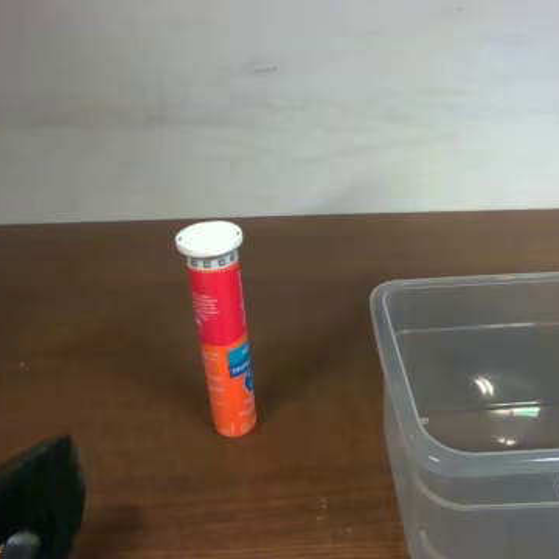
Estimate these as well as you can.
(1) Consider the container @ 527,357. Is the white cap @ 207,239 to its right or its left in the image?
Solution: Left.
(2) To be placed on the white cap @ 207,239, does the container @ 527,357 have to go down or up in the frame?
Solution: Up.
